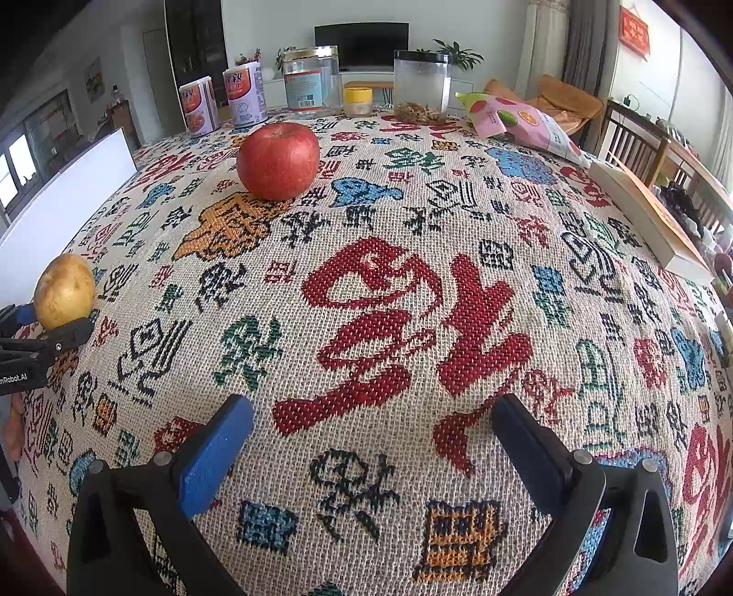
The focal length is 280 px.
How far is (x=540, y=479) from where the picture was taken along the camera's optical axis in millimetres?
62

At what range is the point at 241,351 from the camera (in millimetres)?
123

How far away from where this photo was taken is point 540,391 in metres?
0.109

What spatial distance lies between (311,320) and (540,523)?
0.139 metres

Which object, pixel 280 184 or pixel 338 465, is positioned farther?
pixel 280 184

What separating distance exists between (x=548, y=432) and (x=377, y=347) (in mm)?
79

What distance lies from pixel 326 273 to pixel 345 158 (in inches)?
6.19

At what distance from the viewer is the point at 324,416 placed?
10.6 cm

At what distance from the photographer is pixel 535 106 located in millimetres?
1282

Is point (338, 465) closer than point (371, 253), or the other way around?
point (338, 465)

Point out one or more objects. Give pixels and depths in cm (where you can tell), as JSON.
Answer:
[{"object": "yellow apple", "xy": [64, 291]}, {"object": "red apple", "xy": [278, 161], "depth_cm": 16.5}, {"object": "flat box", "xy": [651, 225]}, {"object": "pink snack bag", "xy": [527, 124], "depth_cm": 26.7}]

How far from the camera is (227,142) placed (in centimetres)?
32.3

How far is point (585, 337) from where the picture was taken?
0.407 ft

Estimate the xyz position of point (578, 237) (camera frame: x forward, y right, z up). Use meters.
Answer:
(0.167, 0.159, 0.060)

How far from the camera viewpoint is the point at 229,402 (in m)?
0.093

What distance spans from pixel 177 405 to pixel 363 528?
0.323 feet

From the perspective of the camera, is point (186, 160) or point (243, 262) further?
point (186, 160)

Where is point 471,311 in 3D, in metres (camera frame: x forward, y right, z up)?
(0.136, 0.051, 0.002)
